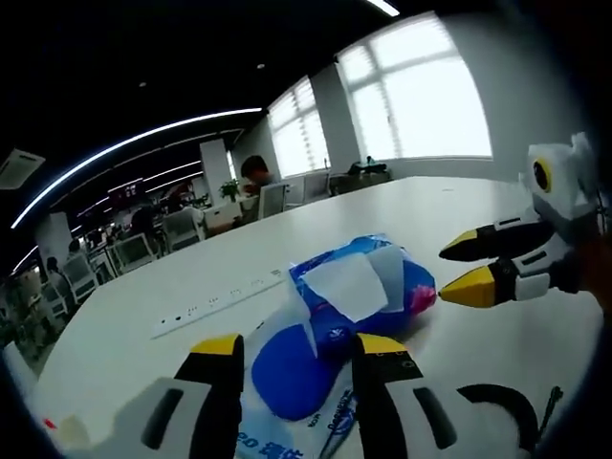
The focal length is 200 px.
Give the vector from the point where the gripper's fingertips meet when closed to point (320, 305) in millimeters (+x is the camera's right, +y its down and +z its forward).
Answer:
(16, 6, 43)

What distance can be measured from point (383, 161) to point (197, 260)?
2448mm

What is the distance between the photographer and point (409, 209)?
612 mm

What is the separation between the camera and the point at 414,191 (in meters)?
0.909

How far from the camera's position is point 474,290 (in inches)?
4.08

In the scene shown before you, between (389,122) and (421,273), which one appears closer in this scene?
(421,273)

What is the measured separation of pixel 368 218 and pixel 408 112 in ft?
6.738

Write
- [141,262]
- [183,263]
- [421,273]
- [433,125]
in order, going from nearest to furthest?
[421,273] → [183,263] → [433,125] → [141,262]

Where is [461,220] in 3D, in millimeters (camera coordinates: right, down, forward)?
(421, -54, 421)

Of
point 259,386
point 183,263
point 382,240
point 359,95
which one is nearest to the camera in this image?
point 259,386

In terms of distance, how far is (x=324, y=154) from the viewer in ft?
10.443

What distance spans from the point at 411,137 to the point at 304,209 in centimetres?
184.4

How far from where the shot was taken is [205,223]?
2.501m

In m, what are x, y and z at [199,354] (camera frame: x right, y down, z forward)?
(-0.051, 0.055, 0.076)

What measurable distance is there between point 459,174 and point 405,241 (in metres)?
1.885

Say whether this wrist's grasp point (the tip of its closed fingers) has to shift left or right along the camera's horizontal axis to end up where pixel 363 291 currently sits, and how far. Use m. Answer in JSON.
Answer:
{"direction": "right", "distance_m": 0.049}

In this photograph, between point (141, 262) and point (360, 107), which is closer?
point (141, 262)

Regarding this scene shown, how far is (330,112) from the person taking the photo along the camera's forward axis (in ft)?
8.736

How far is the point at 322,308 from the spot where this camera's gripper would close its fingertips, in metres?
0.046

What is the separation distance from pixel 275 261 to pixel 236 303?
6.12 inches

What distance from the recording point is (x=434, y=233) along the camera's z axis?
1.275ft

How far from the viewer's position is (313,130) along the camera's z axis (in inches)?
125.39

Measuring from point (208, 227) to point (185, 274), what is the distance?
2.309 metres

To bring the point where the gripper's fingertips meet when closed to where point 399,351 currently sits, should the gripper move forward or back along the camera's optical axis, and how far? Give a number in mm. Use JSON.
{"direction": "back", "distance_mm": 43}

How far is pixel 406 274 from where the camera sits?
0.574 feet

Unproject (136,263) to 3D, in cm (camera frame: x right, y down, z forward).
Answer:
(-207.5, 28.4, 182.4)
